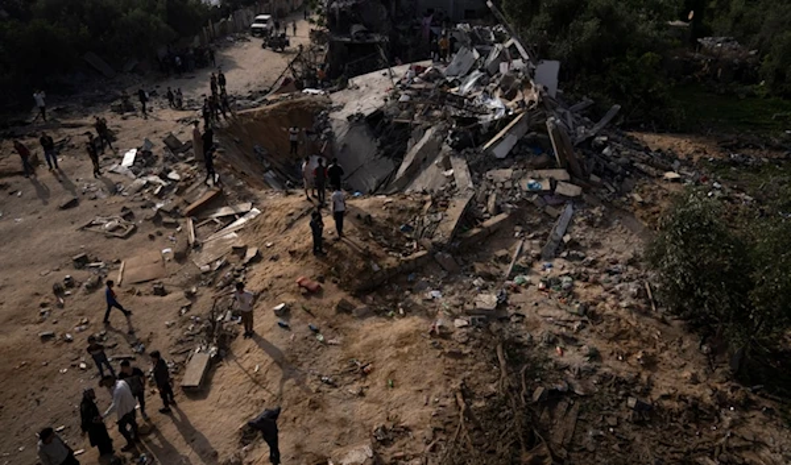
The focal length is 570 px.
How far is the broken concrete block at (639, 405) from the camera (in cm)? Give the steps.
Edges: (626, 401), (651, 409)
Physical size ~ 34.5 cm
Size in pixels = sqrt((651 - 626)**2 + (409 - 401)**2) = 26 px
Depth = focal length * physical size / size in pixels = 570 * 34.5 / 26 = 756.3 cm
